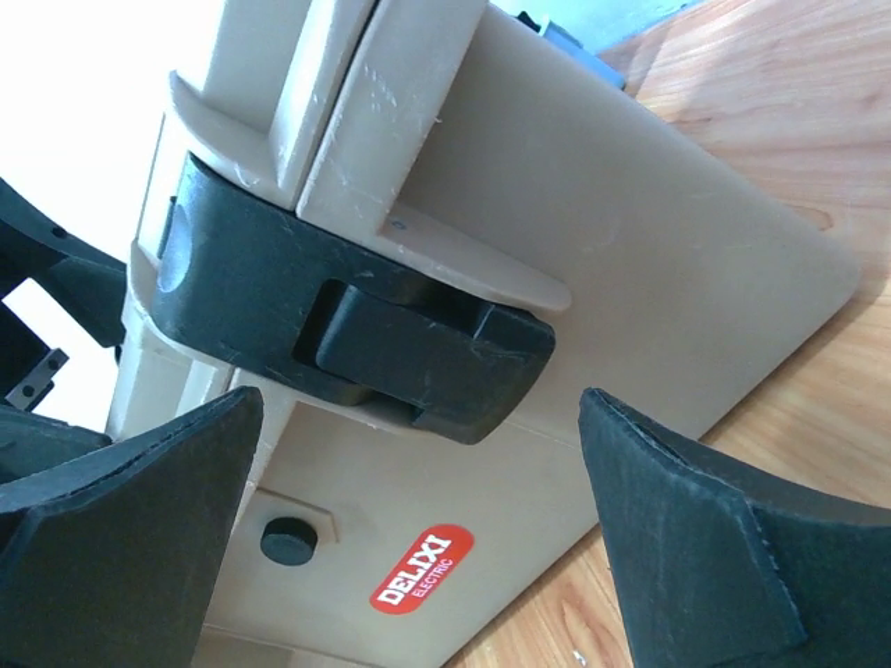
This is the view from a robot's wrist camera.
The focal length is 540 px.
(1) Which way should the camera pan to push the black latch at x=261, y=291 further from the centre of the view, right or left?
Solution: right
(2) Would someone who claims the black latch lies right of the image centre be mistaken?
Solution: yes
